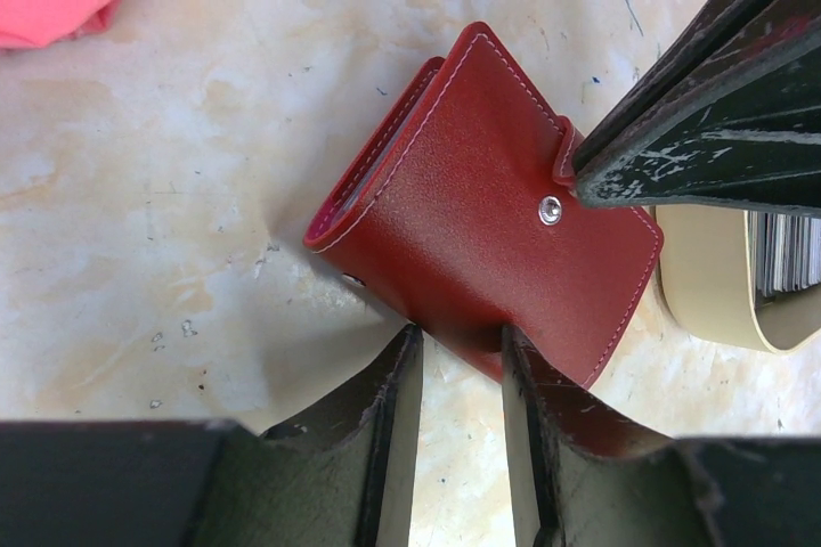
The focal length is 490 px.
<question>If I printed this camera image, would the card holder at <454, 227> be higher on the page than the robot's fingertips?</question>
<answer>Yes.</answer>
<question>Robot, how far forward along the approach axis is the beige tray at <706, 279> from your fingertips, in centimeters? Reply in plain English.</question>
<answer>Depth-wise, along the approach, the beige tray at <706, 279> lies in front of the fingers by 4.5 centimeters.</answer>
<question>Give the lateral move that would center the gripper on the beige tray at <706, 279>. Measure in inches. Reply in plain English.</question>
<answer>Taken left-right from the claw, the beige tray at <706, 279> is located 3.9 inches to the right.</answer>
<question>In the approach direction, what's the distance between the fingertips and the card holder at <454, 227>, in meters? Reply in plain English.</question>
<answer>The gripper's remaining advance to be level with the card holder at <454, 227> is 0.012 meters.</answer>
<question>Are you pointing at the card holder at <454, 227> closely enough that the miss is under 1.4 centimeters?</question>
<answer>no</answer>
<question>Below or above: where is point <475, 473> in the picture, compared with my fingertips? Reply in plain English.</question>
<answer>Point <475, 473> appears below the fingertips in the picture.</answer>
